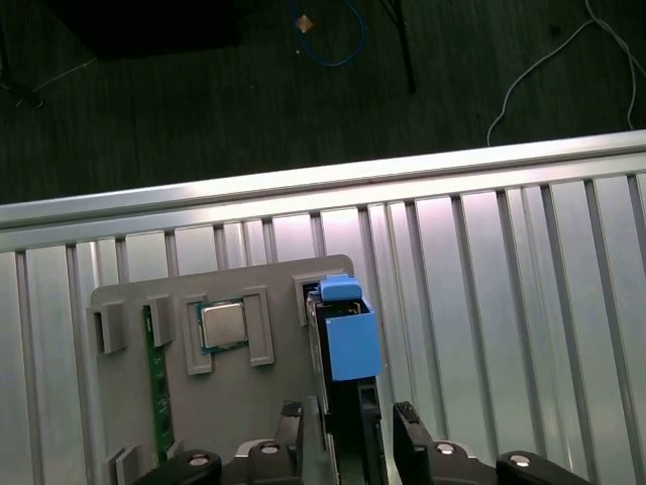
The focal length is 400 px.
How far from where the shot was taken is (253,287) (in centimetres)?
30.7

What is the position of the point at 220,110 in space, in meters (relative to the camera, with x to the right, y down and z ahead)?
(-0.300, -0.397, 1.161)

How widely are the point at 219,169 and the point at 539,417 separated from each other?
3.335 feet

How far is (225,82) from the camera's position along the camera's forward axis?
3.835ft

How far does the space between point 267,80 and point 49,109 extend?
639 millimetres

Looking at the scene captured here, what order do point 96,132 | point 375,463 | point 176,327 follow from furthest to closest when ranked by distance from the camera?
point 96,132 → point 176,327 → point 375,463

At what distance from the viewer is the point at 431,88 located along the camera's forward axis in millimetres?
1199

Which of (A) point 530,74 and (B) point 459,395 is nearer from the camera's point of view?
(B) point 459,395

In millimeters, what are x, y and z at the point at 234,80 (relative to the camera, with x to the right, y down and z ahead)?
(-261, -490, 1170)

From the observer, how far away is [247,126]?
1.160 meters

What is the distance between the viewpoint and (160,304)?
0.956 feet

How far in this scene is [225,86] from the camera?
1168 millimetres

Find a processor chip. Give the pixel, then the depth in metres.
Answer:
(224,326), 0.300 metres

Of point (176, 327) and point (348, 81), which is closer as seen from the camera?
point (176, 327)

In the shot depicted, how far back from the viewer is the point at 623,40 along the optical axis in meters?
1.249

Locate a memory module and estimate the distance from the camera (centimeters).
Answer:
[156,383], 28.5 centimeters

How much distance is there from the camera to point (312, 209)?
327mm

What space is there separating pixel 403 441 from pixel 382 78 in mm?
1216

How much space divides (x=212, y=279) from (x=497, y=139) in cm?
112.9
